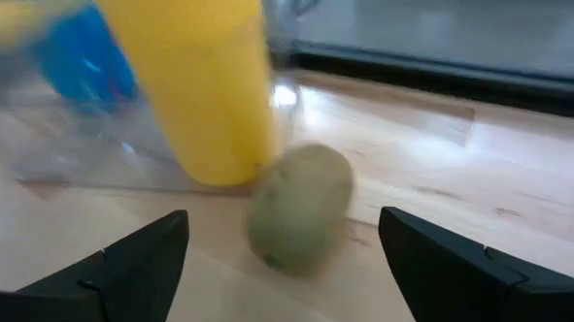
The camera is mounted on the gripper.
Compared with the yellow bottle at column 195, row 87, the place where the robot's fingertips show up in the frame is lower.
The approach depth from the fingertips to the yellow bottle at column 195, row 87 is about 5.4 cm.
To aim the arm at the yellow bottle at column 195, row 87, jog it 4.1 cm left and 4.1 cm up.
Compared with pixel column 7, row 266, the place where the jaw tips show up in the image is higher.
